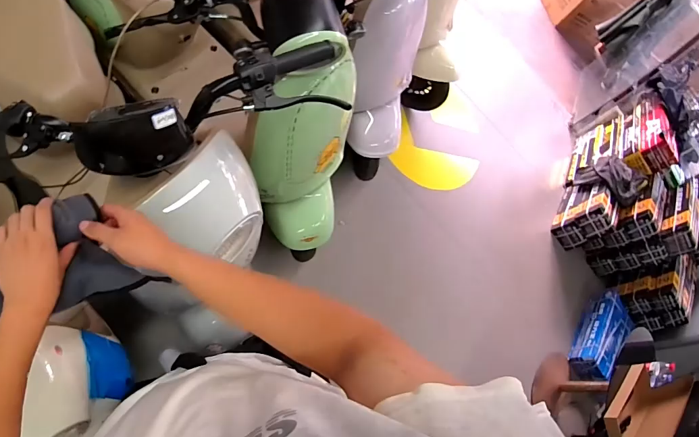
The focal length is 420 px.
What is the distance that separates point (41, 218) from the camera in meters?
0.414

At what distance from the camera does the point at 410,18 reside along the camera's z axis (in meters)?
1.214

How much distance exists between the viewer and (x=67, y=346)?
609mm

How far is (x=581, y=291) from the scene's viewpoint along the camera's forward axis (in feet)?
7.735

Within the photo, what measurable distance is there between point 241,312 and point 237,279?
0.124ft

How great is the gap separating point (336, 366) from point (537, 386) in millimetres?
2080

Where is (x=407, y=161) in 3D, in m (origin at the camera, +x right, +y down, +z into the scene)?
(0.284, -0.267, 2.000)

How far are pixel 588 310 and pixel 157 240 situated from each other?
266.8cm

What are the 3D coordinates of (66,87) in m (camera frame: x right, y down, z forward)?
(-0.679, -0.314, 0.803)

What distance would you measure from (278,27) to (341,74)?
0.332m

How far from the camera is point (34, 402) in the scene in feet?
1.703

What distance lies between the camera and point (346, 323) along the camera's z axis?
1.343ft

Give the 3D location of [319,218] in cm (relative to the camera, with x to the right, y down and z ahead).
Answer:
(-9.6, -0.2, 135.0)

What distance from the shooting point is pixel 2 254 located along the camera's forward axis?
0.378 meters

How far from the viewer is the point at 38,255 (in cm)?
39.3

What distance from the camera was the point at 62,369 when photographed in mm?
578

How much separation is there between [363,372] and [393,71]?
1188mm
